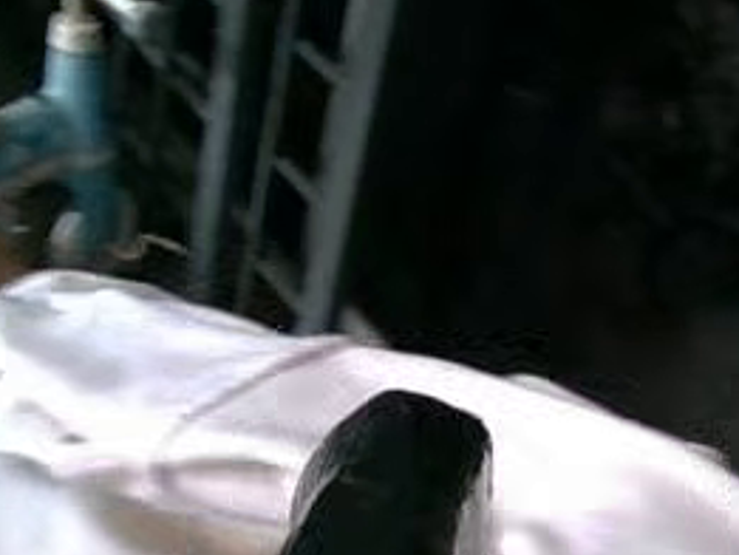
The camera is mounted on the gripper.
Estimate depth: the surface at (321, 7).
Around 3.8 ft
From this vantage point, how far off is the surface at (80, 38)?
Around 4.1 ft
ok so the surface at (445, 440) and the surface at (92, 128), which one is further away from the camera in this shot
The surface at (92, 128)
Please tell me the depth of the surface at (304, 176) as seen from the camera.
Around 4.0 ft
What is the depth value of the surface at (174, 4)?
Around 4.4 ft
Give the depth of the surface at (270, 264) relative to the camera.
Around 4.3 ft
